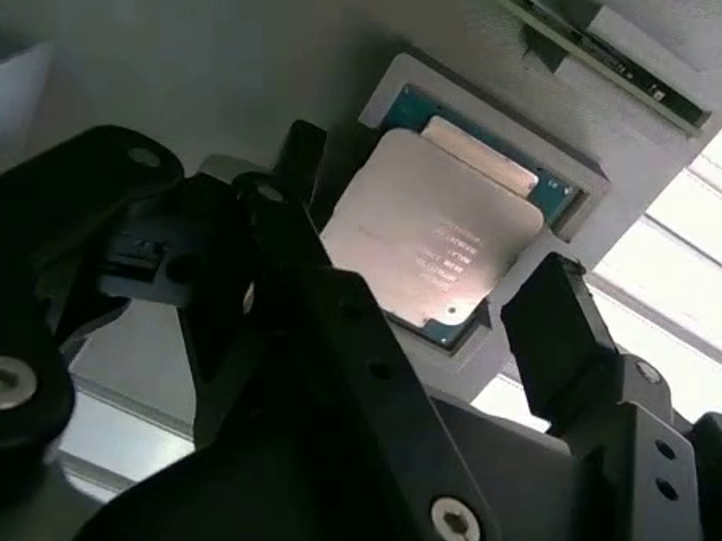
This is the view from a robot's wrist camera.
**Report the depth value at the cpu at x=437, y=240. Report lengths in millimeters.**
147

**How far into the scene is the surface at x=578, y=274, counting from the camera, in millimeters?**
147

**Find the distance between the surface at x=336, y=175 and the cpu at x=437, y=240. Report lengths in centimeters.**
3

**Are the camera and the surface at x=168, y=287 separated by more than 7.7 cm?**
Yes

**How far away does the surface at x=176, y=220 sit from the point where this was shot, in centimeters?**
10

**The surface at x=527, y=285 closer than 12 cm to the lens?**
No

